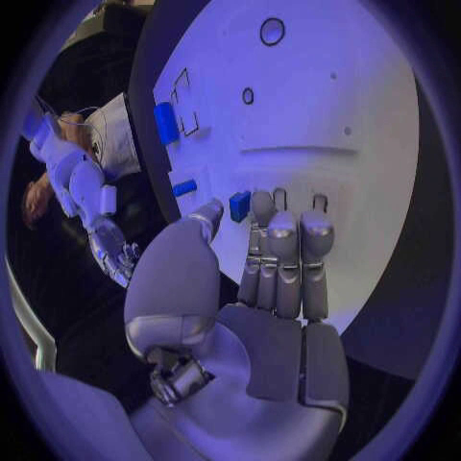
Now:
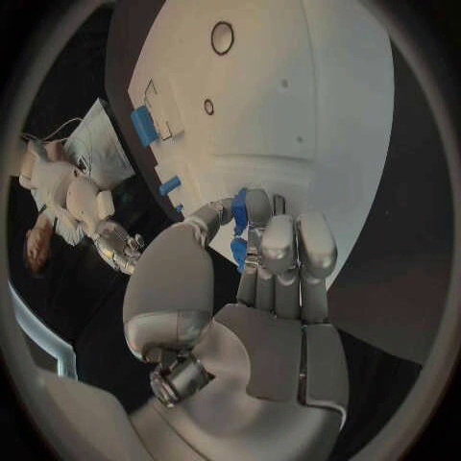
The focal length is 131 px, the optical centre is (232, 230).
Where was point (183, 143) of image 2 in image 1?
[208, 142]
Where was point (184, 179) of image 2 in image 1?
[201, 182]
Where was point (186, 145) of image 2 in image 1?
[211, 143]
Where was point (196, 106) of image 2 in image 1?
[232, 96]
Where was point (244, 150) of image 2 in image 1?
[285, 141]
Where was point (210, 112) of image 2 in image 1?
[249, 102]
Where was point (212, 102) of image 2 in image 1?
[253, 91]
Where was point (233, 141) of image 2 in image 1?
[273, 132]
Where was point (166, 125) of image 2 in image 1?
[194, 116]
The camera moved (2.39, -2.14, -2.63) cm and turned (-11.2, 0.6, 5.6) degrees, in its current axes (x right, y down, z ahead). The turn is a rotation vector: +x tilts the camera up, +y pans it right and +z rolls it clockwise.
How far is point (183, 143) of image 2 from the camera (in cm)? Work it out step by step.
In image 1: (208, 142)
Lens distortion: too large to triangulate
Depth: about 16.1 cm
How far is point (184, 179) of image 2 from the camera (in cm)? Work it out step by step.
In image 1: (201, 182)
Lens distortion: too large to triangulate
Depth: about 19.9 cm
